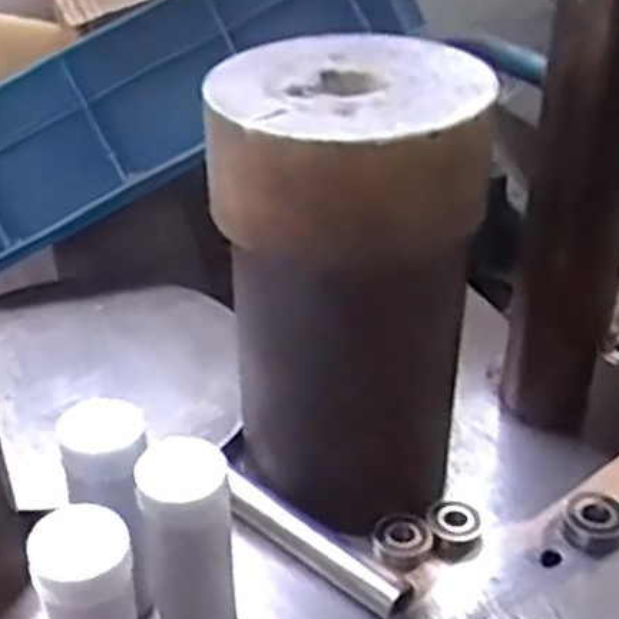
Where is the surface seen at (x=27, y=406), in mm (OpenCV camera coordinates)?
(-193, 66, 664)

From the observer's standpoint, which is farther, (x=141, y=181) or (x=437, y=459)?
(x=141, y=181)

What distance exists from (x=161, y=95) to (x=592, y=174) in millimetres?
349

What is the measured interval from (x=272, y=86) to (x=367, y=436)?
0.199 m

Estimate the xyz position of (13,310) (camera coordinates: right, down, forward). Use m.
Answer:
(-0.233, 0.000, 0.765)

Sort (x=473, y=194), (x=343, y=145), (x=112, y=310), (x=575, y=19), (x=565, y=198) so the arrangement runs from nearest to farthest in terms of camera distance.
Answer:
(x=343, y=145)
(x=473, y=194)
(x=575, y=19)
(x=565, y=198)
(x=112, y=310)

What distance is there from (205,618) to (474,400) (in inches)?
11.21

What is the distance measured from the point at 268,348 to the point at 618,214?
0.225 metres

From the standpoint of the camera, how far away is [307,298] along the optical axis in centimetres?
51.5

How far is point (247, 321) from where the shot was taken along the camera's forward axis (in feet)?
1.844

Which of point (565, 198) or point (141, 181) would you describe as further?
point (141, 181)

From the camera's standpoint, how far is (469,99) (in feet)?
1.584

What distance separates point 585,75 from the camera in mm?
555

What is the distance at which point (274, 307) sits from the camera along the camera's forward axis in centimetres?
53.6

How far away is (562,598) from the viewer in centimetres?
55.1

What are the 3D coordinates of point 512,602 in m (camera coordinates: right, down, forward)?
(0.114, 0.165, 0.549)

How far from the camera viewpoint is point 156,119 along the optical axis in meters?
0.776

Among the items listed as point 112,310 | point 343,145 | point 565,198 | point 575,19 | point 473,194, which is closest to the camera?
point 343,145

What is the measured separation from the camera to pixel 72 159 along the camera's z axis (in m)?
0.767

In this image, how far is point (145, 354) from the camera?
2.333 ft

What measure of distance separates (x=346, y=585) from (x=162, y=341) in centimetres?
25.9

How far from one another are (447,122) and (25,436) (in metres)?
0.353

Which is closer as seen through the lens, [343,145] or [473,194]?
[343,145]
